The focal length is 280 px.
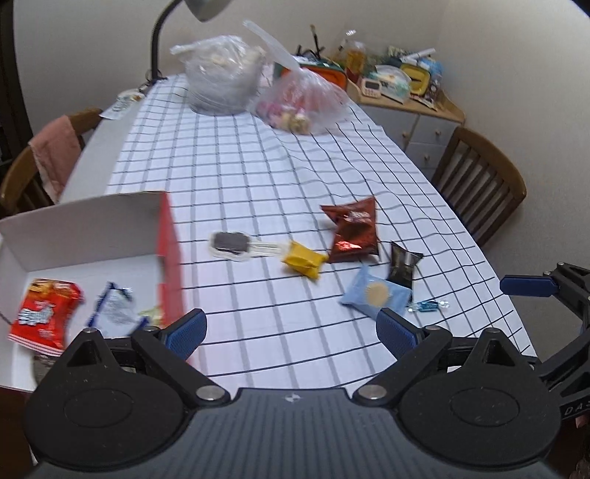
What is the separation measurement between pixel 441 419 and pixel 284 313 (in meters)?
0.290

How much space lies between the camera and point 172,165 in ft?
1.580

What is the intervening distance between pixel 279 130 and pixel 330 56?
0.619 m

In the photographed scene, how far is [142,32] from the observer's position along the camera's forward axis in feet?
2.081

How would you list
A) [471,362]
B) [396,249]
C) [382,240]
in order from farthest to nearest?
1. [382,240]
2. [396,249]
3. [471,362]

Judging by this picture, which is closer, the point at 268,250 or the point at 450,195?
the point at 268,250

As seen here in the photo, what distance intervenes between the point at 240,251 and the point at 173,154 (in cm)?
28.8

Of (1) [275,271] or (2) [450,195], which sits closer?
(1) [275,271]

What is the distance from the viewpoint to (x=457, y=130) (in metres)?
0.973

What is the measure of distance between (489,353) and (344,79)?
74.3cm

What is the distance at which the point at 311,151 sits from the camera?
0.577m

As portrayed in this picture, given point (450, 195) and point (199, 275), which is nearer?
point (199, 275)

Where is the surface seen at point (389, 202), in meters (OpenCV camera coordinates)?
(0.186, -0.083, 0.498)

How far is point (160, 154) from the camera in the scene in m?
0.504

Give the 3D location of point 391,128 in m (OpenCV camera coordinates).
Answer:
(0.374, -0.439, 0.924)

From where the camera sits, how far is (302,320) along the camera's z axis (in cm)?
32.7

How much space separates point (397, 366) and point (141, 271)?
345 mm

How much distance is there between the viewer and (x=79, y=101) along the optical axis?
0.720 meters

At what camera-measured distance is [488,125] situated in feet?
2.840

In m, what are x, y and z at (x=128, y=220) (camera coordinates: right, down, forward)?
(-0.199, -0.031, 0.293)

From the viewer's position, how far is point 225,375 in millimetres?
269

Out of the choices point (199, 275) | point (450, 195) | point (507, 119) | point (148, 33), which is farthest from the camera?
point (450, 195)

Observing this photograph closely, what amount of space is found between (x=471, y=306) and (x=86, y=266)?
59.2 cm
